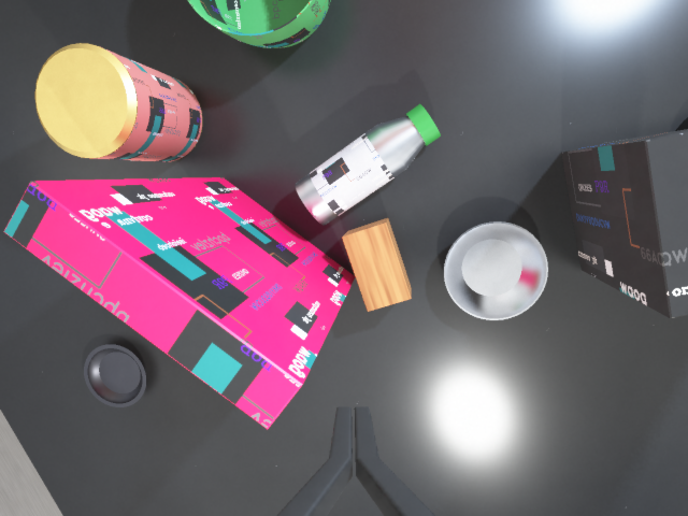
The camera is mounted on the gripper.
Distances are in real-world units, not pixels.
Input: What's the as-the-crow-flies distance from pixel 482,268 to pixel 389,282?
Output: 9 cm
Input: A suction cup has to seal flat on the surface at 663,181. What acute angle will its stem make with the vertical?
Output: 0 degrees
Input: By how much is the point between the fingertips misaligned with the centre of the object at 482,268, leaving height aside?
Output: 9 cm
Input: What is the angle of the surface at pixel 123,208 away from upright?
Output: 0 degrees
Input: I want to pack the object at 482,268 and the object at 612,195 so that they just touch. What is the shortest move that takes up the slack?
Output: 3 cm
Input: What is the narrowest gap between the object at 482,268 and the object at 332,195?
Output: 7 cm
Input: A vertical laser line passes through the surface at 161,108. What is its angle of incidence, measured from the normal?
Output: 90 degrees
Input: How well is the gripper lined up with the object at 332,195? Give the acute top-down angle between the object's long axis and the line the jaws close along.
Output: 33 degrees
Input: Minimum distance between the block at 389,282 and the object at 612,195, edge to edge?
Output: 14 cm
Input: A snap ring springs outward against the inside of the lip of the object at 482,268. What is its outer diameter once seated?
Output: 8 cm
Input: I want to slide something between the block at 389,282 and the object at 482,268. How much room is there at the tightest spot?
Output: 3 cm
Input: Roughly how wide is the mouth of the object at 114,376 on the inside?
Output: 6 cm
